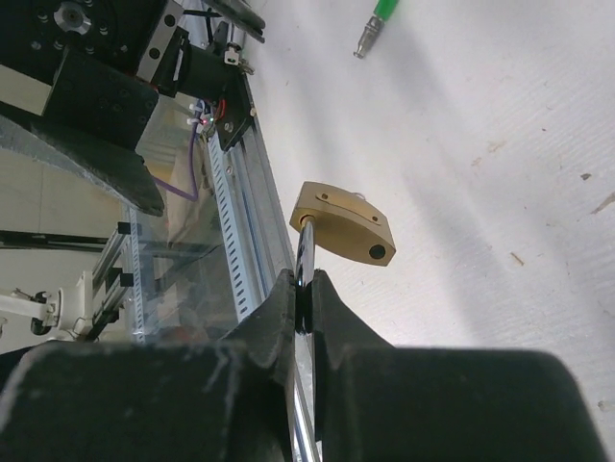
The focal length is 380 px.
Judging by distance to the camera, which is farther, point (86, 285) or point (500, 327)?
point (86, 285)

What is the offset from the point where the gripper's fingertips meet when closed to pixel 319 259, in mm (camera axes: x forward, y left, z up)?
(191, -11, -6)

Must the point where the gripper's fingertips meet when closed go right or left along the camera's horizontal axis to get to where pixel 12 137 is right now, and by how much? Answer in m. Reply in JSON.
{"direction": "left", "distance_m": 0.139}

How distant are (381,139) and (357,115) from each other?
37 mm

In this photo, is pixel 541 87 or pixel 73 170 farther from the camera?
pixel 541 87

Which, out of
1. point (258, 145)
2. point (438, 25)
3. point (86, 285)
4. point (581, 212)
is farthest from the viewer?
point (86, 285)

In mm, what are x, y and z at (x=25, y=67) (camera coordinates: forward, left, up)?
(195, 150, 87)

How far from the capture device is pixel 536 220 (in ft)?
0.68

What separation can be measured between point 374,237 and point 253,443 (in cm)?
12.4

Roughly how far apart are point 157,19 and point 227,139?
283 millimetres

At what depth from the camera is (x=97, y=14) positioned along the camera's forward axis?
0.648 ft

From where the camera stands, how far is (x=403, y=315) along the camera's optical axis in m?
0.27

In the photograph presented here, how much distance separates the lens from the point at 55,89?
0.20 meters

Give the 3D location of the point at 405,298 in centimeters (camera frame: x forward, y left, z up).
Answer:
(26.7, -6.9, -4.7)

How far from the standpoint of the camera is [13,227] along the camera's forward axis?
229.4 centimetres

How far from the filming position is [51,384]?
0.107 feet

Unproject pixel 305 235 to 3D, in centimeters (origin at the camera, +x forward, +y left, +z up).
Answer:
(14.6, 0.1, -0.1)

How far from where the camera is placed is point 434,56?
267mm

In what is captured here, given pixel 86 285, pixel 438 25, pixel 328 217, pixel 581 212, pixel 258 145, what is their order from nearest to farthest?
pixel 328 217 < pixel 581 212 < pixel 438 25 < pixel 258 145 < pixel 86 285

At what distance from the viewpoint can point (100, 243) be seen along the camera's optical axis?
2540 mm

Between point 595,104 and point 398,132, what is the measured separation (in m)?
0.12

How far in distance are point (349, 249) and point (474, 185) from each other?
0.12 m

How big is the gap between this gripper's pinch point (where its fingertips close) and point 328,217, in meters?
0.03

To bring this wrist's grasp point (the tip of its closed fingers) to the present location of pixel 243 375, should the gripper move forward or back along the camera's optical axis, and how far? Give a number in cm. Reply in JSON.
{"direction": "back", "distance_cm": 11.1}

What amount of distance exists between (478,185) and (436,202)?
3.0cm

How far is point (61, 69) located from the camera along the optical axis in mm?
191

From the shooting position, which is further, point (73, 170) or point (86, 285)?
point (86, 285)
